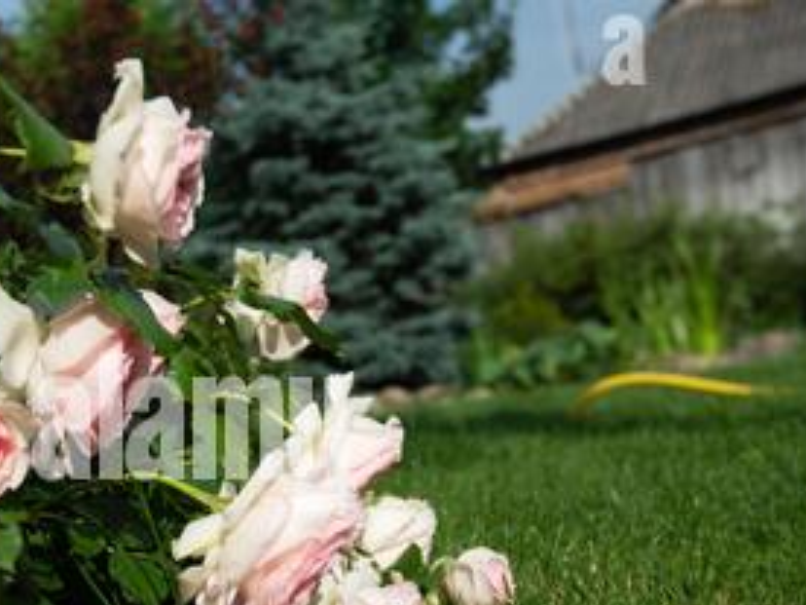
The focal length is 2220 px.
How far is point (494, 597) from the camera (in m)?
1.32
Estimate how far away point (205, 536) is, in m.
1.09
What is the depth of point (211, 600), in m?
1.08
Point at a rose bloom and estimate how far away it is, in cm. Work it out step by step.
Location: (144, 170)
Edges: (138, 62), (150, 264)
Apparent size = sqrt((150 - 138)^2 + (264 - 62)^2) = 202 px
Actual size: about 9.9 cm
Distance from the camera = focal length * actual size / apparent size = 2220 * 9.9 / 202 = 108.8 cm
